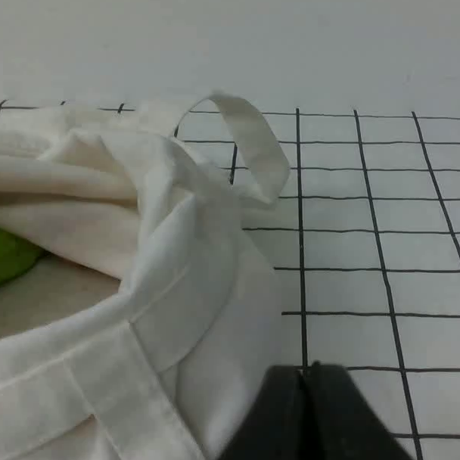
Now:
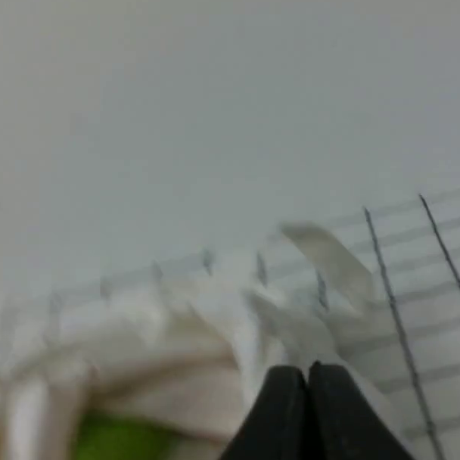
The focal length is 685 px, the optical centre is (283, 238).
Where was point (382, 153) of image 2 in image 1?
[331, 51]
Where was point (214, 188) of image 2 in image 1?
[150, 36]
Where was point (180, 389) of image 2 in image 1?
[62, 213]
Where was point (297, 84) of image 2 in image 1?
out of view
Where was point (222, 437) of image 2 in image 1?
[93, 268]
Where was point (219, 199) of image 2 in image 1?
[152, 49]
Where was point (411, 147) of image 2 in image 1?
[361, 53]
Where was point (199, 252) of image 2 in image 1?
[116, 100]
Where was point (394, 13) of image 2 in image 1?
out of view
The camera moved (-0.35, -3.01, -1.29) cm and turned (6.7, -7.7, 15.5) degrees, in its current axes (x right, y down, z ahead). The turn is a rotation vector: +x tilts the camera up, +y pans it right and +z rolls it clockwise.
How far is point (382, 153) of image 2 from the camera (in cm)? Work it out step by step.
Same point in image 1: (331, 51)
Lens distortion: small
With the camera's turn undone = (331, 51) rotated by (-6.7, 7.7, -15.5) degrees = (381, 114)
Disparity in y = 114 - 153 = -39 px
Pixels from centre = 114 - 238 = -124 px
Depth = (focal length · move down - pixels from centre · move ahead) / disparity = (685 · (-3.01) - (-124) · (-1.29)) / (-39) = (-2061.85 - 159.96) / (-39) = -2221.81 / (-39) = 57.0 cm
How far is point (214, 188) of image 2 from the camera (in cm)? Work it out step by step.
Same point in image 1: (150, 36)
Lens distortion: small
With the camera's turn undone = (150, 36) rotated by (-6.7, 7.7, -15.5) degrees = (209, 151)
Disparity in y = 151 - 188 = -37 px
Pixels from centre = 151 - 238 = -87 px
Depth = (focal length · move down - pixels from centre · move ahead) / disparity = (685 · (-3.01) - (-87) · (-1.29)) / (-37) = (-2061.85 - 112.23) / (-37) = -2174.08 / (-37) = 58.8 cm
